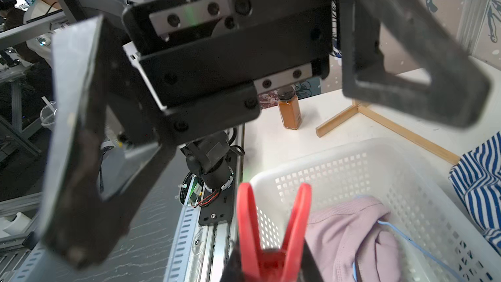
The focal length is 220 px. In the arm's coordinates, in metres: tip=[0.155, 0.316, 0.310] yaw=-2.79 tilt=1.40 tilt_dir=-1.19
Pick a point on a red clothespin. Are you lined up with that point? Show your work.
Red clothespin: at (270, 268)
Where the gripper would land if lowered vertically: (269, 245)
Error right in the image ≈ 0.002 m
Error up in the image ≈ -0.010 m
Image right, in the arm's axes = (cos(yaw), sin(yaw)) = (cos(-2.79), sin(-2.79)) = (-0.939, -0.344)
Image up, in the arm's axes = (-sin(yaw), cos(yaw)) = (0.344, -0.939)
Move = error right × image right + error up × image up = 0.002 × (-0.939, -0.344) + (-0.010) × (0.344, -0.939) = (-0.005, 0.009) m
New position = tip + move = (0.155, 0.316) + (-0.005, 0.009) = (0.150, 0.325) m
Distance to move = √((-0.005)² + 0.009²) = 0.010 m
Lined up (within 0.02 m)? 0.010 < 0.02, so yes
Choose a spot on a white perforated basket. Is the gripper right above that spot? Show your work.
White perforated basket: at (378, 167)
Where the gripper would land if lowered vertically: (269, 245)
Error right in the image ≈ 0.153 m
Error up in the image ≈ 0.227 m
Image right, in the arm's axes = (cos(yaw), sin(yaw)) = (cos(-2.79), sin(-2.79)) = (-0.939, -0.344)
Image up, in the arm's axes = (-sin(yaw), cos(yaw)) = (0.344, -0.939)
Move = error right × image right + error up × image up = 0.153 × (-0.939, -0.344) + 0.227 × (0.344, -0.939) = (-0.066, -0.266) m
New position = tip + move = (0.155, 0.316) + (-0.066, -0.266) = (0.089, 0.050) m
Distance to move = √((-0.066)² + (-0.266)²) = 0.274 m
Lined up (within 0.02 m)? 0.274 ≥ 0.02, so no
